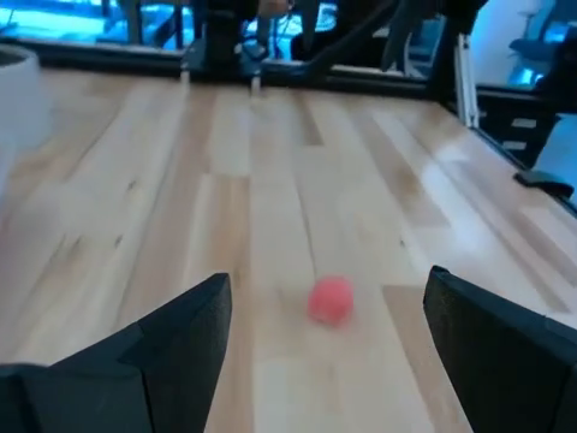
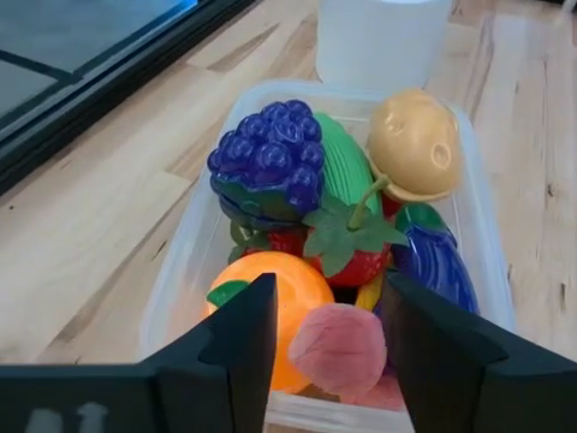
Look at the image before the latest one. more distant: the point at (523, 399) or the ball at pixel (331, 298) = ball at pixel (331, 298)
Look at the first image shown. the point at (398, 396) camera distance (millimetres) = 202
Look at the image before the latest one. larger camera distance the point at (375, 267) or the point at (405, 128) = point at (405, 128)
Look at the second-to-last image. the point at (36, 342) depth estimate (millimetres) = 203
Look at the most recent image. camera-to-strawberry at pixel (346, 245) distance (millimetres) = 142
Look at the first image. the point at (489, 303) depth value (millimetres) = 82
